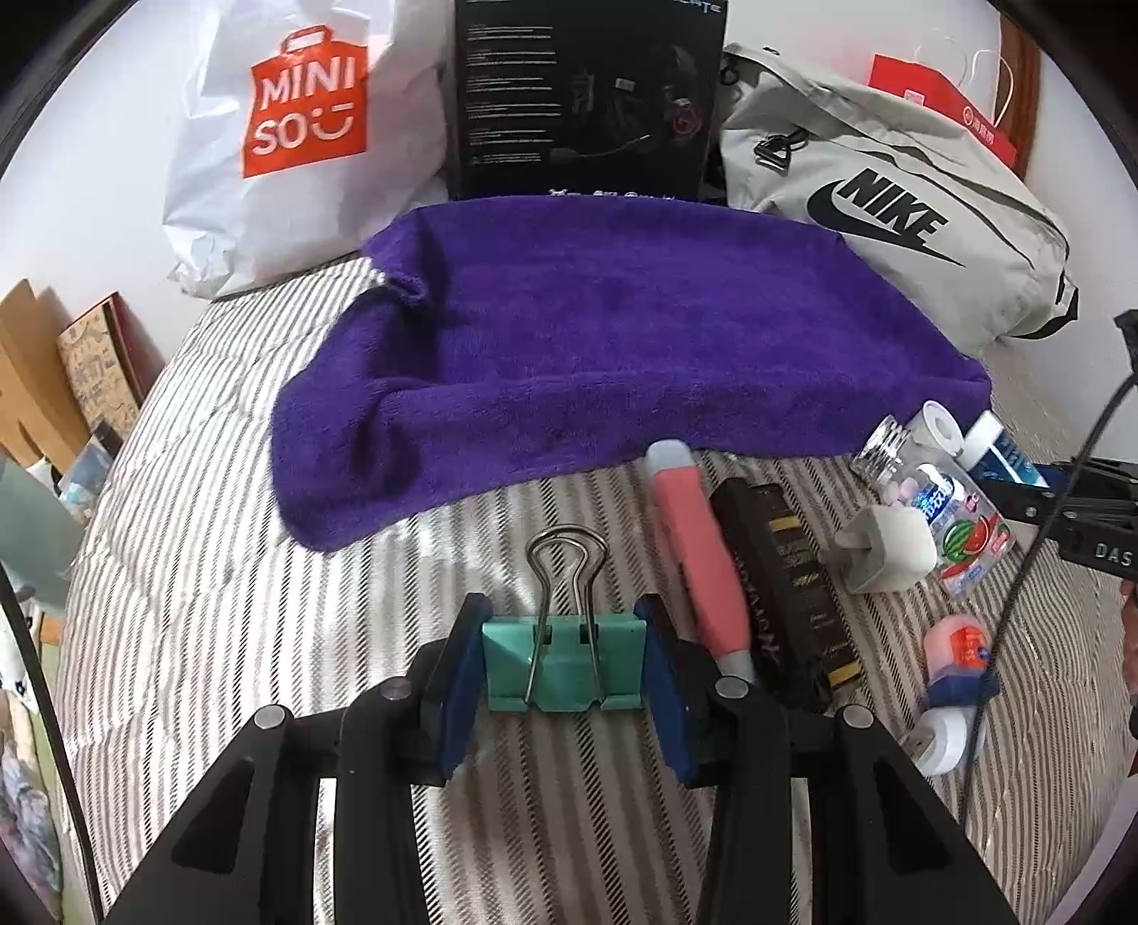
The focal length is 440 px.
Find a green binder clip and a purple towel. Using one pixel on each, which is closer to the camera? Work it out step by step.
Green binder clip: pixel (562, 663), depth ≈ 10.3 cm
Purple towel: pixel (531, 335), depth ≈ 19.7 cm
Depths: 10.3 < 19.7
Closer to the camera: green binder clip
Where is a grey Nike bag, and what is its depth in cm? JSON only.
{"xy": [811, 171], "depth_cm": 24.6}
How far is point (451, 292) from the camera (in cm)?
21.5
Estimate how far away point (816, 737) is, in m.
0.062
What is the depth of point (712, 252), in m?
0.270
